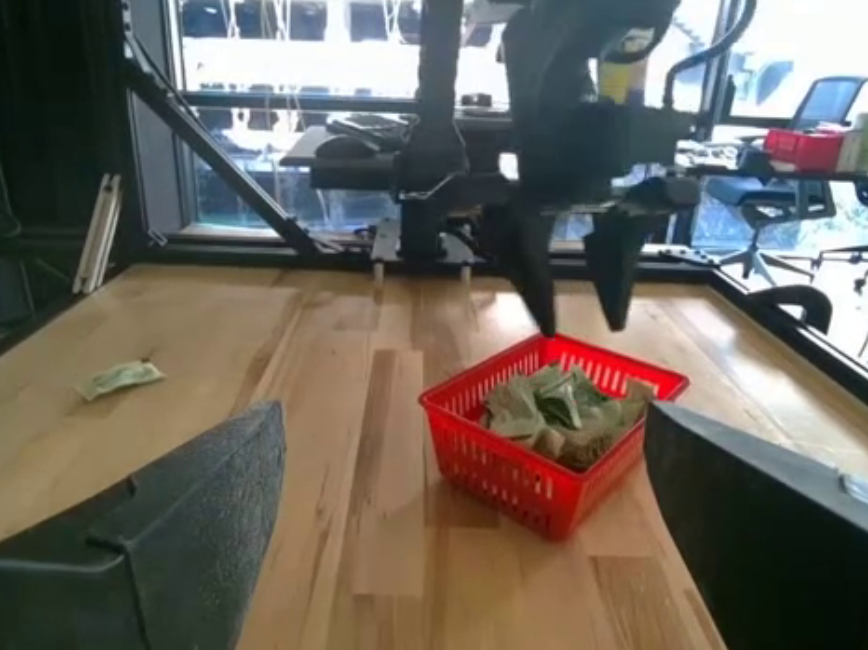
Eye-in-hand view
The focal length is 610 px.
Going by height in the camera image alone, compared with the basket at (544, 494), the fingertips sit higher.
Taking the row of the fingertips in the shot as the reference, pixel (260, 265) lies above it.
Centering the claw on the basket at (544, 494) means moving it 2.2 inches right and 5.5 inches down.
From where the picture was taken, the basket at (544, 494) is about 12.5 inches away.
